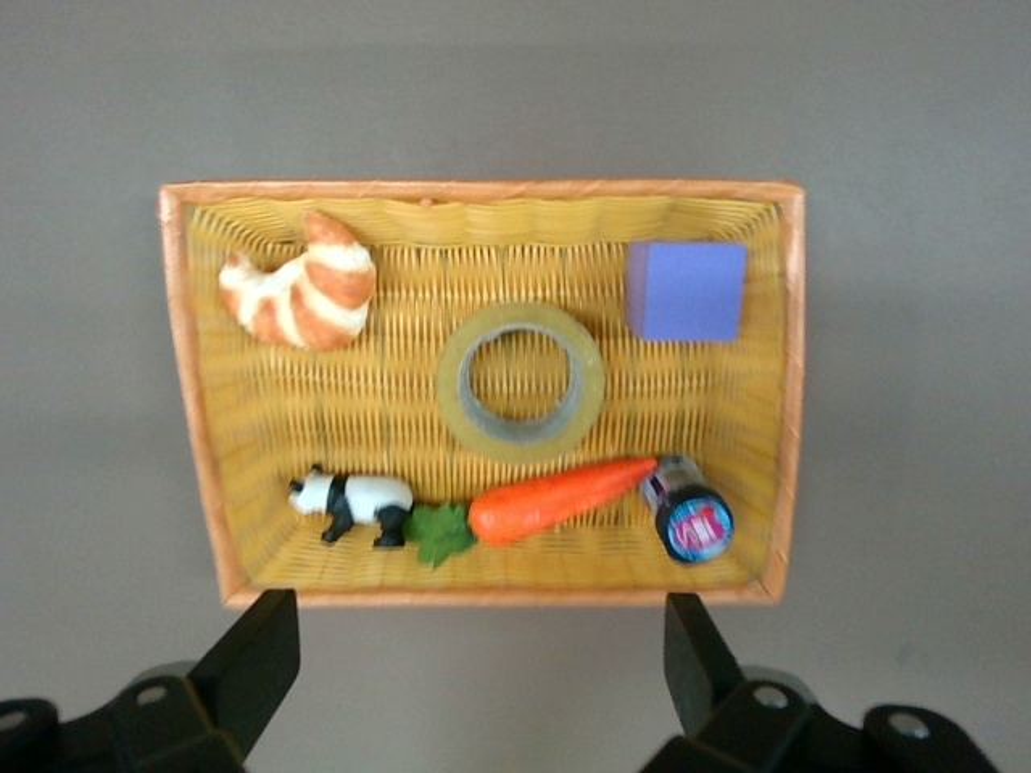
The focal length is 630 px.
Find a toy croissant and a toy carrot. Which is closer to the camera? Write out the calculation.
Toy croissant: at (310, 305), depth: about 40.0 cm
Toy carrot: at (506, 514), depth: about 45.4 cm
Compare the depths: 40.0 < 45.4
Closer to the camera: toy croissant
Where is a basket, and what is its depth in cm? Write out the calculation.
Pixel: (459, 248)
Edges: (184, 394), (801, 389)
Size in the image = sqrt((801 - 184)^2 + (394 - 389)^2) = 617 px
Actual size: about 39.8 cm
Depth = focal length * actual size / size in the image = 630 * 39.8 / 617 = 40.6 cm
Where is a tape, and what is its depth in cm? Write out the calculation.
Pixel: (480, 430)
Edges: (437, 382), (603, 382)
Size in the image = 603 - 437 = 166 px
Actual size: about 11.0 cm
Depth = focal length * actual size / size in the image = 630 * 11.0 / 166 = 41.7 cm
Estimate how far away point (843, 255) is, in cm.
45.1
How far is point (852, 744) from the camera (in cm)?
10.0
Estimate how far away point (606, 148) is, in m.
0.43
